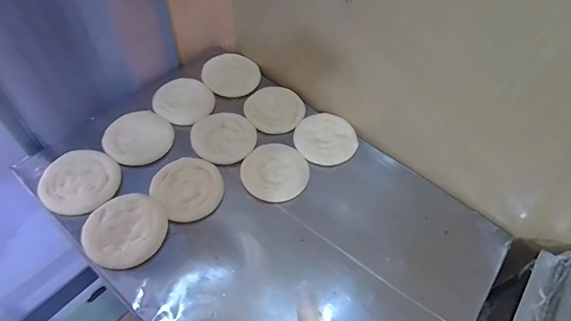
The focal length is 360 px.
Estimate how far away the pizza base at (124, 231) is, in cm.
69.5
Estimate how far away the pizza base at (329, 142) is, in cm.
86.4
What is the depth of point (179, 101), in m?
0.891
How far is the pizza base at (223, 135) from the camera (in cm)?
85.0
